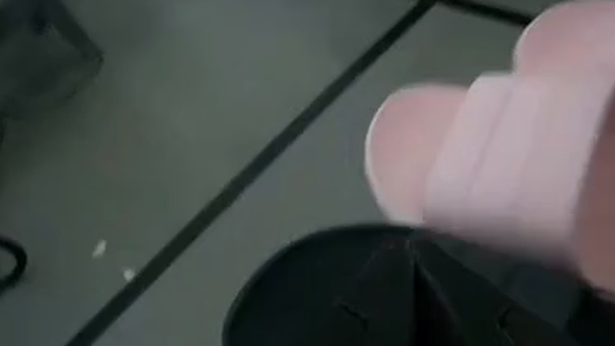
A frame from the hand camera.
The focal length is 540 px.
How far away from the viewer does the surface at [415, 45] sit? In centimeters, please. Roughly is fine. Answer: 189cm
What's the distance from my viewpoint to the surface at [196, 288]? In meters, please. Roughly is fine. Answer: 1.53m
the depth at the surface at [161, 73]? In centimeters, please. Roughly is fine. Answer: 224cm
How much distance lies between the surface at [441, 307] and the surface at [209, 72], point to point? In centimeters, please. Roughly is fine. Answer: 216cm
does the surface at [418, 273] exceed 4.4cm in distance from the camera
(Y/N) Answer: Y
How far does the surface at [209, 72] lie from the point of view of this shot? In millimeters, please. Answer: 2152mm
